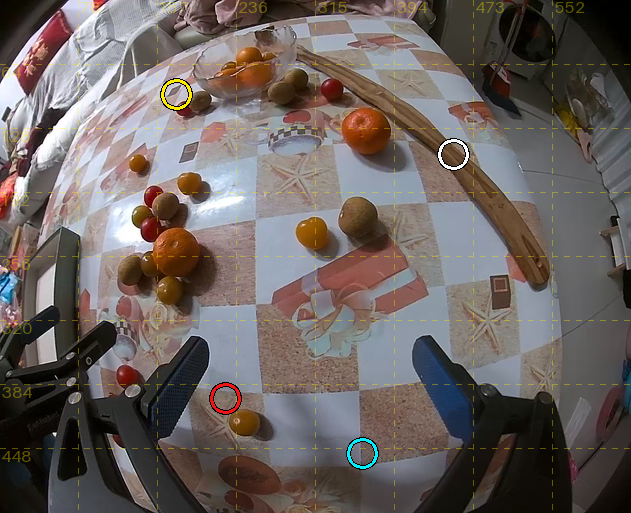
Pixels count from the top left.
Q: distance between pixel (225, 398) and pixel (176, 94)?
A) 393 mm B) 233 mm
A

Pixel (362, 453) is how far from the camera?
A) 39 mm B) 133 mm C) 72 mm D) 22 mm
B

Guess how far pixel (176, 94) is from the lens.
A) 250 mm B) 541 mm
A

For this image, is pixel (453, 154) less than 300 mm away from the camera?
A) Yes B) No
A

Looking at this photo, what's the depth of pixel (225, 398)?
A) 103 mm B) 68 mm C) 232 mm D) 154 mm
D

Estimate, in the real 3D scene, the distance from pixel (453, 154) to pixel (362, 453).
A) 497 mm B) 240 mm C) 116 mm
B

